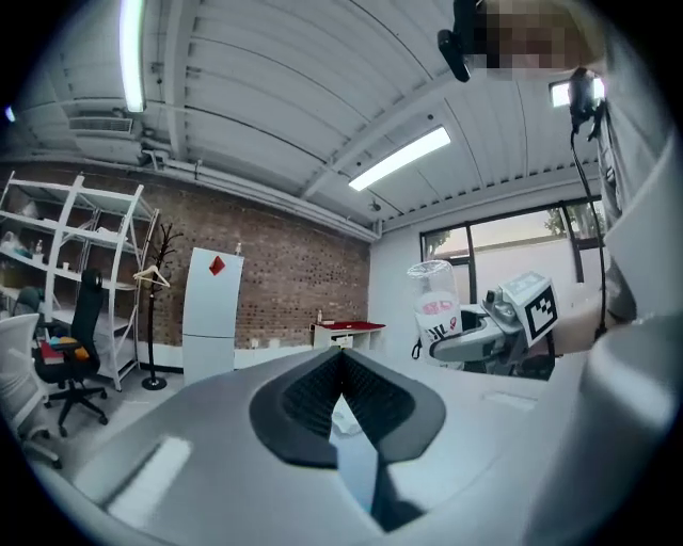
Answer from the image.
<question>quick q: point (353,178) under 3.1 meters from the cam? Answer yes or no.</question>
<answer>yes</answer>
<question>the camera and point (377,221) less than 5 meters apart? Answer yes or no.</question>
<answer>yes</answer>
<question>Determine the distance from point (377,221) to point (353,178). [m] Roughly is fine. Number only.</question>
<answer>1.9</answer>
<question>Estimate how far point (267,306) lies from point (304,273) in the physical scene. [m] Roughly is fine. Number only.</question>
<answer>0.8</answer>
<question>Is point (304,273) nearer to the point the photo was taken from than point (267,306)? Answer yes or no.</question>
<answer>no</answer>
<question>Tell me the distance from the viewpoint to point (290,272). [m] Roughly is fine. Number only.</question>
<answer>2.6</answer>
